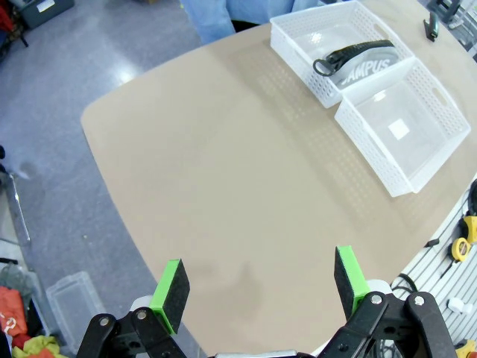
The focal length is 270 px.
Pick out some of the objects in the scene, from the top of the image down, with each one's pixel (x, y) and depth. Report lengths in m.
- black clamp: [431, 27]; 0.613 m
- white plastic basket: [300, 38]; 0.555 m
- white plastic basket: [405, 123]; 0.513 m
- yellow tape measure: [460, 247]; 0.543 m
- clear plastic container: [74, 300]; 1.122 m

